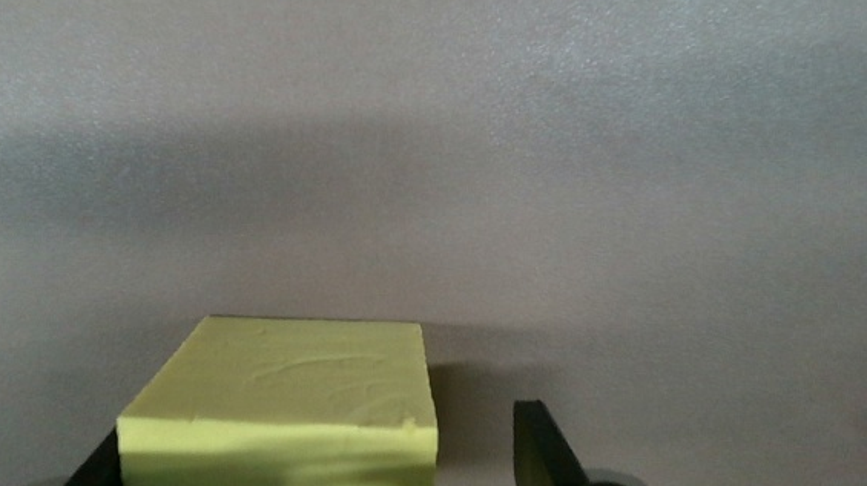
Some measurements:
<question>Measure how far the yellow block is from the gripper's fingertips.
[A] 4.5 in
[B] 1.0 in
[C] 2.1 in</question>
<answer>C</answer>
